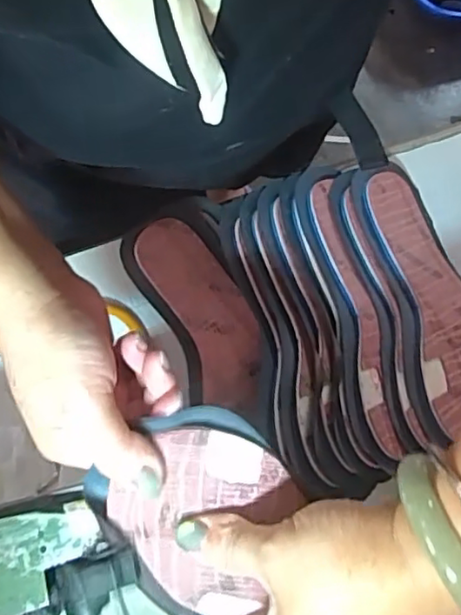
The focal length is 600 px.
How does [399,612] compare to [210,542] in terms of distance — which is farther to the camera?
[210,542]

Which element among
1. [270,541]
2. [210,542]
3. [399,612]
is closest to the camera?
[399,612]

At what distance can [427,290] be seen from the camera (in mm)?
491

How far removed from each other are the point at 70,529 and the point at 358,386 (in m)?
0.220

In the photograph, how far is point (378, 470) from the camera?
462 mm

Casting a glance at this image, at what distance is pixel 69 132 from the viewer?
366 millimetres

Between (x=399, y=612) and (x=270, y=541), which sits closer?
(x=399, y=612)

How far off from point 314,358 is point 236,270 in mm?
94

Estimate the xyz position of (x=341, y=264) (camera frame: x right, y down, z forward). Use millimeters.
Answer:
(93, -39, 492)

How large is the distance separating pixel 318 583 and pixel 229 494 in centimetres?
7.3

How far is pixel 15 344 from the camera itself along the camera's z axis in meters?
0.311

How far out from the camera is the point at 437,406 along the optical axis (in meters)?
0.466

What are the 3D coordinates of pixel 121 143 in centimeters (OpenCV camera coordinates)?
(-6.7, -10.4, 36.1)

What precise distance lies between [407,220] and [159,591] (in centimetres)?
34.0

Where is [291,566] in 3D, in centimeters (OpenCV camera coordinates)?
(2.6, 10.1, 26.9)

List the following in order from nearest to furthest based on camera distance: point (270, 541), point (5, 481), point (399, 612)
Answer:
1. point (399, 612)
2. point (270, 541)
3. point (5, 481)

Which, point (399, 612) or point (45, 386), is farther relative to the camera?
point (45, 386)

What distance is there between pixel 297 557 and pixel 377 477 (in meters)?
0.215

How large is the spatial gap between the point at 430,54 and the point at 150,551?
1.383 metres

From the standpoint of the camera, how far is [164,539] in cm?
32.4

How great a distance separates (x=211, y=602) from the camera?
1.059ft

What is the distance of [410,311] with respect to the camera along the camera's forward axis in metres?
0.482

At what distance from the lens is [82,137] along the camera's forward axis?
14.39 inches
